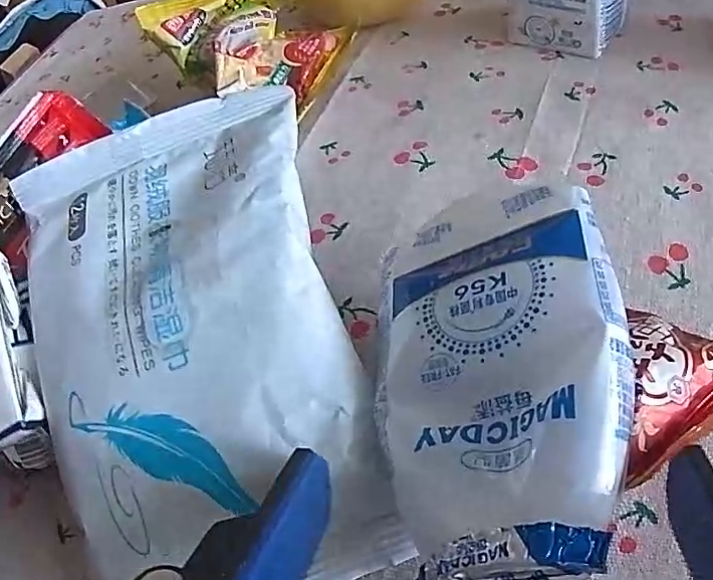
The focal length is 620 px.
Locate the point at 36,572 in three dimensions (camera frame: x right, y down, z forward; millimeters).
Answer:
(-101, 81, 154)

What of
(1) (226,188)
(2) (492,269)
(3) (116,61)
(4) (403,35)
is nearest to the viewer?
(2) (492,269)

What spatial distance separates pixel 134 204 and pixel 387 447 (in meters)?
0.101

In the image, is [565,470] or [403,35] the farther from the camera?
[403,35]

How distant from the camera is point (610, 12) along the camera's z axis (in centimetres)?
22.1

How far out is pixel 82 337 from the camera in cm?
14.8

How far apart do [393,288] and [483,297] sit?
0.026 meters

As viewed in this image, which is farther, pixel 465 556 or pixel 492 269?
pixel 492 269

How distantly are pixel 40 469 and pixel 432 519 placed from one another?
0.135 meters

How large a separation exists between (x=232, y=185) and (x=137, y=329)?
0.149ft

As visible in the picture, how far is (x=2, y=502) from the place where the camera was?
173 mm

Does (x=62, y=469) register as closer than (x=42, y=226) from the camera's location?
Yes

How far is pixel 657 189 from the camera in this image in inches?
7.12

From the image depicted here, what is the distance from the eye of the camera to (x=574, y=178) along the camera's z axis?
192mm

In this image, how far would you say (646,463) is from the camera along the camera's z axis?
113 millimetres

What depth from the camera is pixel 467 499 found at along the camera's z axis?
10.9cm

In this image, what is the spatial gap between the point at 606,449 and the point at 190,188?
0.128 m

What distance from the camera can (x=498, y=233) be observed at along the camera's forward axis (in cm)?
13.8

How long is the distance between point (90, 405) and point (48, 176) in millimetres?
81

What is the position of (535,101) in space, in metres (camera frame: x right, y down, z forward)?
(0.066, -0.073, 0.223)

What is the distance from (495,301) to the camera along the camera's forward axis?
0.128 metres

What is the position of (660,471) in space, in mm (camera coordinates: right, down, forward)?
(69, 43, 127)

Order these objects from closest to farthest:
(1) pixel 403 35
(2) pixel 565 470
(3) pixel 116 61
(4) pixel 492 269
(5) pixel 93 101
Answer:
(2) pixel 565 470 → (4) pixel 492 269 → (1) pixel 403 35 → (5) pixel 93 101 → (3) pixel 116 61
